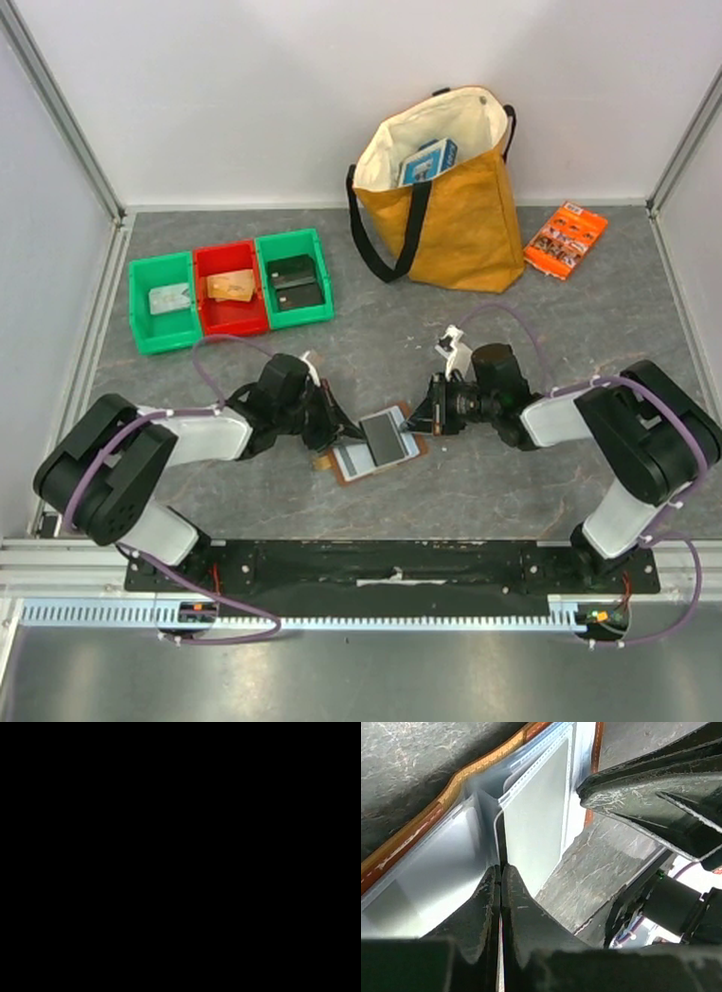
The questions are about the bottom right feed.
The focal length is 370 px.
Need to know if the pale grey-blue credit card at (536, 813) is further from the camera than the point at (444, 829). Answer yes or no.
Yes
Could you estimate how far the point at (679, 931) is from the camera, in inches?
Close to 18.5 in.
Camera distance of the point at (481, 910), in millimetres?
Its depth is about 97 mm.
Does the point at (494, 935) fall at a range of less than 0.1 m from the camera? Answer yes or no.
Yes
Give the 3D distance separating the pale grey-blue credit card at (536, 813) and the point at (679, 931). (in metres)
I get 0.369 m.
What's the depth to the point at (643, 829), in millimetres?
Looks like 200 mm.
